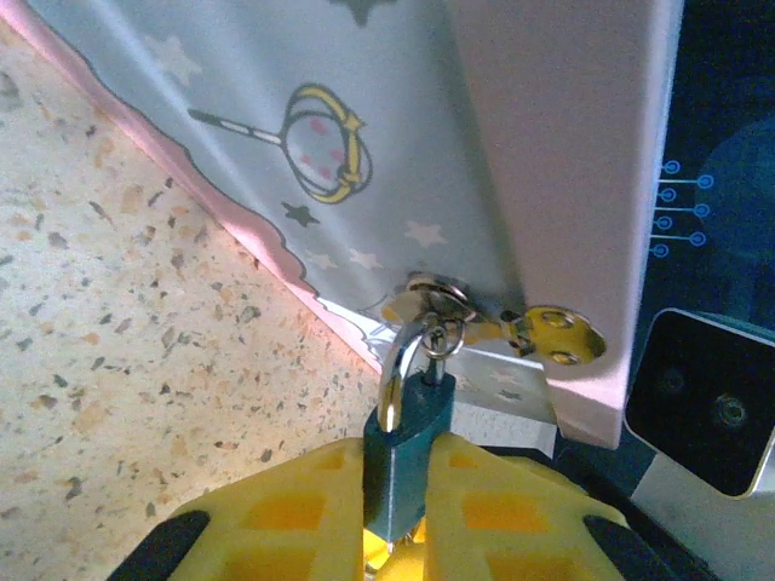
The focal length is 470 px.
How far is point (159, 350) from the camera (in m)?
0.09
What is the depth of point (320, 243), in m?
0.09
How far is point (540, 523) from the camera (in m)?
0.07
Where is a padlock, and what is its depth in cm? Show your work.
Location: (413, 412)
Edges: (375, 532), (438, 324)
Size in the image = sqrt((438 - 375)**2 + (532 - 324)**2) = 217 px
Physical size ~ 4.2 cm
Depth = focal length * physical size / size in the image = 470 * 4.2 / 217 = 9.1 cm
